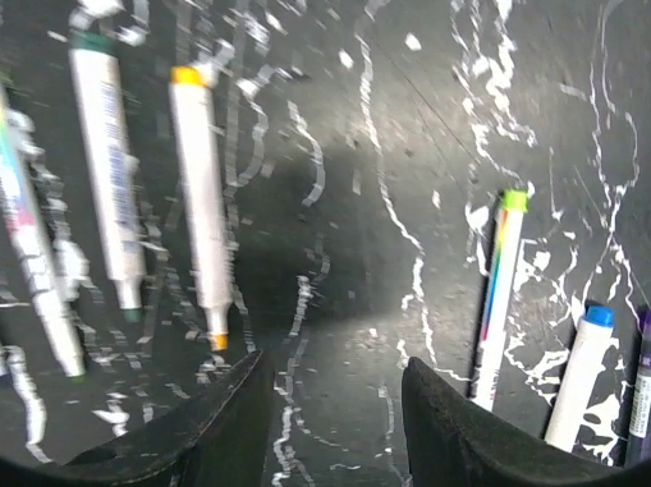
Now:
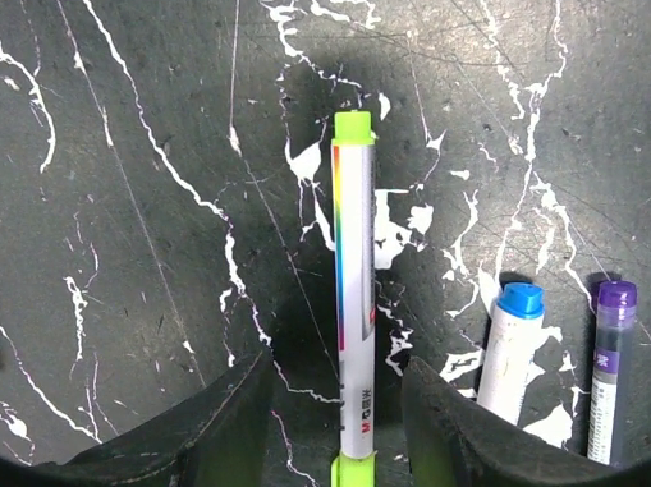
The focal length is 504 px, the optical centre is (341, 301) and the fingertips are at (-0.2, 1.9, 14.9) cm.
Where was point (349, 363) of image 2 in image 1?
[487, 350]
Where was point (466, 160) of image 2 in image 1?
[573, 226]
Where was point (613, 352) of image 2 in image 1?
out of view
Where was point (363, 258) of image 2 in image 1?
[509, 282]
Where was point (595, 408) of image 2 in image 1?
[638, 394]
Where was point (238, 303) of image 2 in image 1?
[415, 305]
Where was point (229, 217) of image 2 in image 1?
[423, 248]
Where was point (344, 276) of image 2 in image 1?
[495, 292]
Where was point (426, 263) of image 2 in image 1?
[541, 290]
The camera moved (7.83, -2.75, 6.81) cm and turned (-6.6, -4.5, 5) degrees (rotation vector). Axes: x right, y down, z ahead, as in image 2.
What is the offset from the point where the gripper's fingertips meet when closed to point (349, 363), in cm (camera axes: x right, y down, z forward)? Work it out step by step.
Match in image 1: (487, 350)
Lens distortion: small
Corrected for the turn = (487, 350) rotated by (6.6, 4.5, -5) degrees = (532, 277)
Parallax in x = 532 - 349 = 183 px
Pixels from centre = 532 - 341 = 191 px
Depth = (focal length * move right - pixels from centre * move ahead) / parallax = (504 * 7.83 - 191 * 6.81) / 183 = (3946.32 - 1300.71) / 183 = 2645.61 / 183 = 14.5 cm
Right of the camera = (x - centre x) * depth / focal length = (349 - 341) * 14.5 / 504 = 0.2 cm
Down from the camera = (y - centre y) * depth / focal length = (363 - 301) * 14.5 / 504 = 1.8 cm
Offset = (right, down, depth) - fingertips = (0.2, 1.8, 14.5) - (-0.2, 1.9, 14.9) = (0.4, -0.1, -0.4) cm
Would closing now pinch that exact spot? yes
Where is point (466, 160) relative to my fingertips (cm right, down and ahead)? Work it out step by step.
Match in image 1: (573, 226)
Lens distortion: small
Corrected for the turn = (573, 226) rotated by (6.6, 4.5, -5) degrees = (619, 138)
Parallax in x = 619 - 466 = 153 px
Pixels from centre = 619 - 341 = 278 px
Depth = (focal length * move right - pixels from centre * move ahead) / parallax = (504 * 7.83 - 278 * 6.81) / 153 = (3946.32 - 1893.18) / 153 = 2053.14 / 153 = 13.4 cm
Right of the camera = (x - centre x) * depth / focal length = (466 - 341) * 13.4 / 504 = 3.3 cm
Down from the camera = (y - centre y) * depth / focal length = (160 - 301) * 13.4 / 504 = -3.7 cm
Offset = (right, down, depth) - fingertips = (3.3, -3.7, 13.4) - (-0.2, 1.9, 14.9) = (3.5, -5.6, -1.5) cm
Would closing now pinch that exact spot? no
